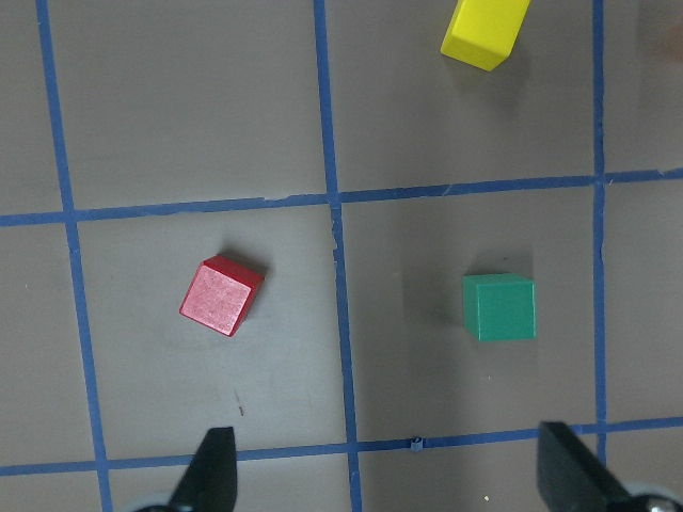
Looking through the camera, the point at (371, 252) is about 45.5 cm away.
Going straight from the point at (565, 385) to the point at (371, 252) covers 22.5 cm.
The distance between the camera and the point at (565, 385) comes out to 47.2 cm.
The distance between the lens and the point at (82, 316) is 45.8 cm.
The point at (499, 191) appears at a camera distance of 45.0 cm.
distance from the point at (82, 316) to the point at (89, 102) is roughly 19.3 cm
